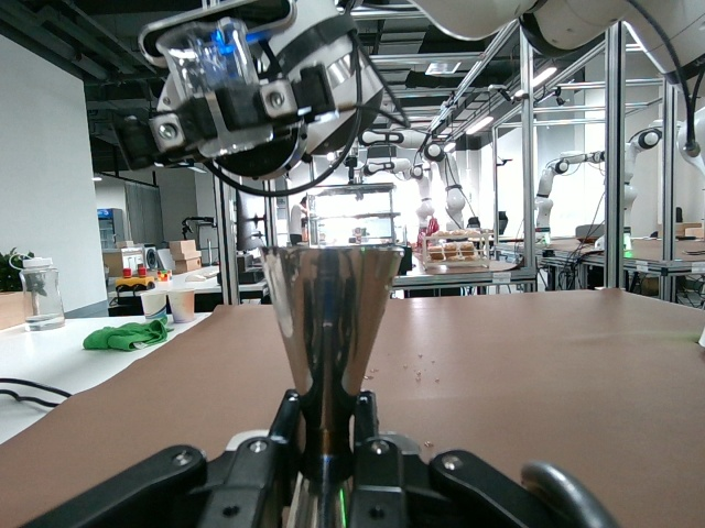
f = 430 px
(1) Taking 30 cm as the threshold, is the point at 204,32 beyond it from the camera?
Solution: nope
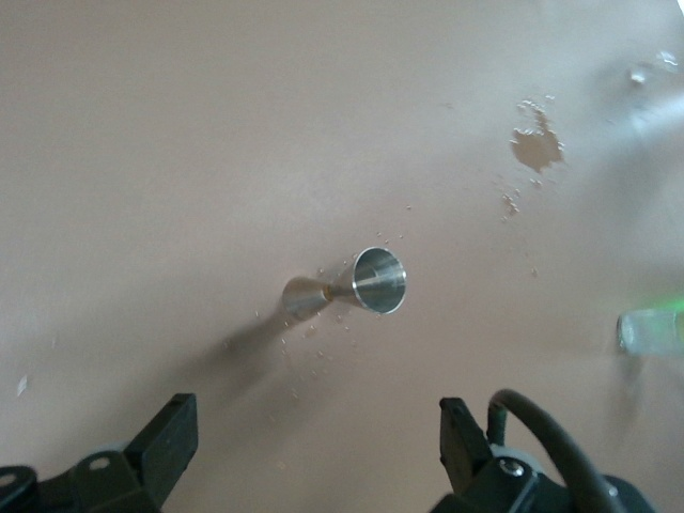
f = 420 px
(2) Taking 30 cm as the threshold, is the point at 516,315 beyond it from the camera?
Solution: yep
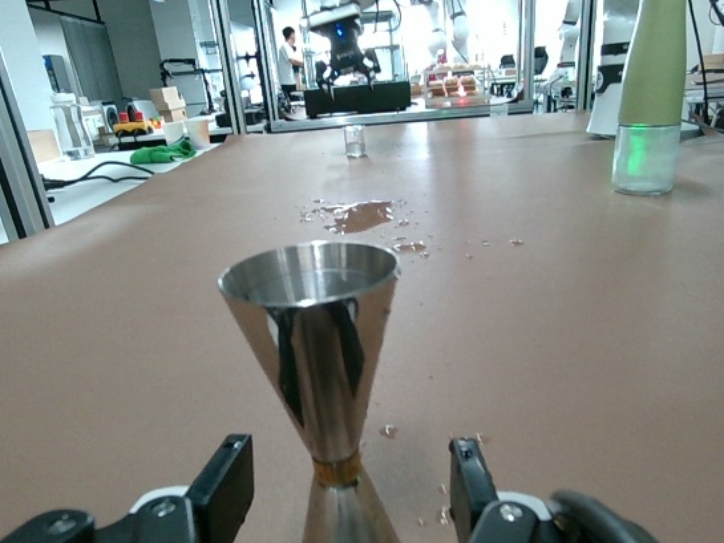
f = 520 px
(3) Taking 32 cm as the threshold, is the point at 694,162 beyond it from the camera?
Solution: yep
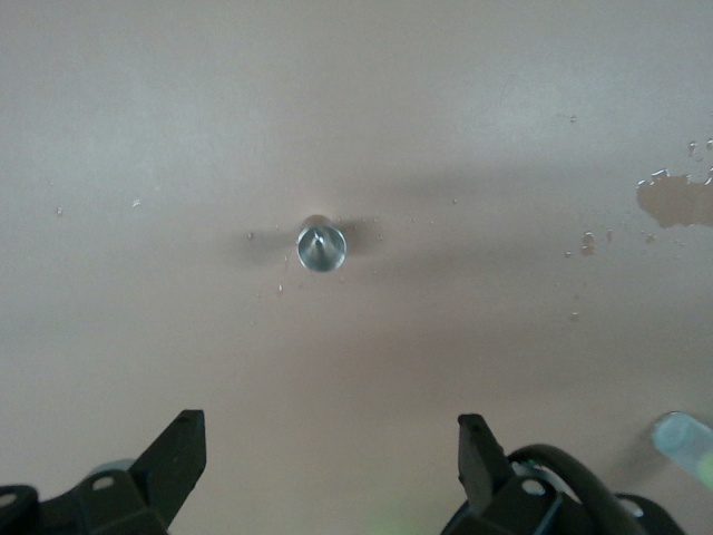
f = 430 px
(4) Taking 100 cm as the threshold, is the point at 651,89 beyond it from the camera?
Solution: nope
